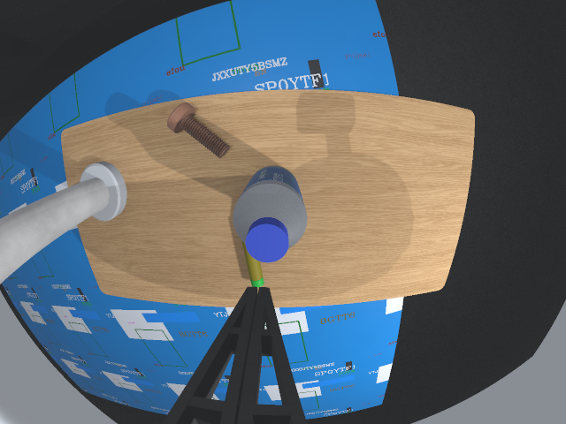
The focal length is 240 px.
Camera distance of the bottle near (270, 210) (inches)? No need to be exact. Estimated at 7 in.
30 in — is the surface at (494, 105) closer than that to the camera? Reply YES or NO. NO
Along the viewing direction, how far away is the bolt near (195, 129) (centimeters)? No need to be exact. 25 cm or so.
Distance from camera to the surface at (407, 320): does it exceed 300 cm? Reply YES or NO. NO
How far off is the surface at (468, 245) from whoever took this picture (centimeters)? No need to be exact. 132 cm.
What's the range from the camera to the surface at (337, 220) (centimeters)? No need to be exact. I'd say 32 cm.
